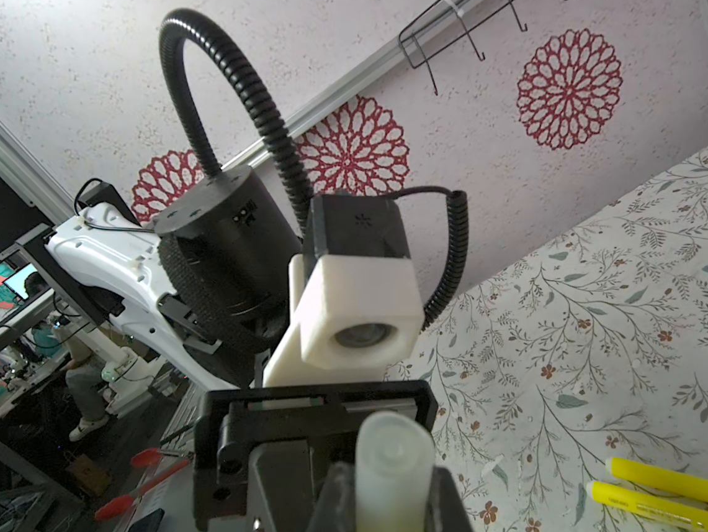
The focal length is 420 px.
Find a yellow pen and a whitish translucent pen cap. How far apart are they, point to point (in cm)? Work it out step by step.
Yellow pen: pixel (649, 506), depth ≈ 32.8 cm
Whitish translucent pen cap: pixel (393, 452), depth ≈ 8.5 cm
Gap in the image plane ≈ 25.1 cm
Depth gap = 32.8 - 8.5 = 24.3 cm
Distance = sqrt(gap in the image plane^2 + depth gap^2) = sqrt(25.1^2 + 24.3^2) = 34.9 cm
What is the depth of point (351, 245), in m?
0.13
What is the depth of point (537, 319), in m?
0.57
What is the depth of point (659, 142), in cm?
71.8
